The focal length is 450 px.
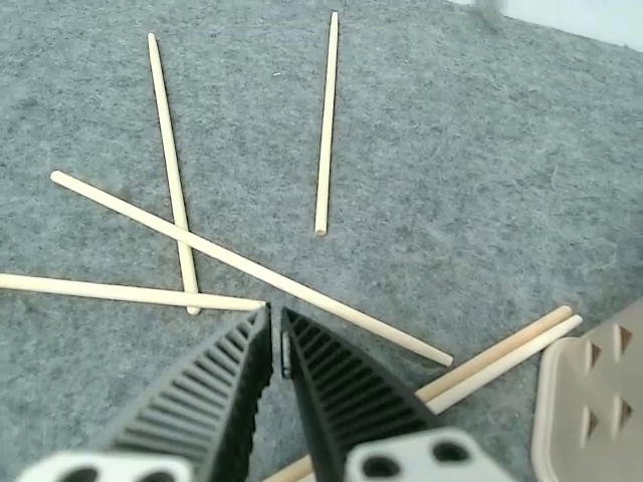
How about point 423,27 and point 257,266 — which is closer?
point 257,266

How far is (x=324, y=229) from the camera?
0.223 meters

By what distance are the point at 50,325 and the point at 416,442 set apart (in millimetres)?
163

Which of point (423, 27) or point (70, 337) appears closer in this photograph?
point (70, 337)

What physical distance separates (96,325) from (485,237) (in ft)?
0.613

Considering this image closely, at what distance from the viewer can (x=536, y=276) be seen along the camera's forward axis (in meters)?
0.227

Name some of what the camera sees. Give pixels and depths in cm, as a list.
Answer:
- loose stick (131, 290): 19.2 cm

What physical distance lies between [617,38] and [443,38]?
0.506 ft

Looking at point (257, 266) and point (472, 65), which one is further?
point (472, 65)

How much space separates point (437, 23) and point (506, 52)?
5.5 cm

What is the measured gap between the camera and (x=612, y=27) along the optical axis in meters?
0.359

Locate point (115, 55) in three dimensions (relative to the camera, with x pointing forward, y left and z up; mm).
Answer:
(267, 121, 110)

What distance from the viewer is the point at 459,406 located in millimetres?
187

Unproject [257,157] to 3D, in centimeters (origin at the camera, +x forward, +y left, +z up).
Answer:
(24.2, 3.4, 4.6)

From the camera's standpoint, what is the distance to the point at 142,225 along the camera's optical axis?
0.690 ft

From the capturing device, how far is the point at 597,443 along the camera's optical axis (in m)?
0.152

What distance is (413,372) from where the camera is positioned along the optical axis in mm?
192

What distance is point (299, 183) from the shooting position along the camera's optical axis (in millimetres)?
237
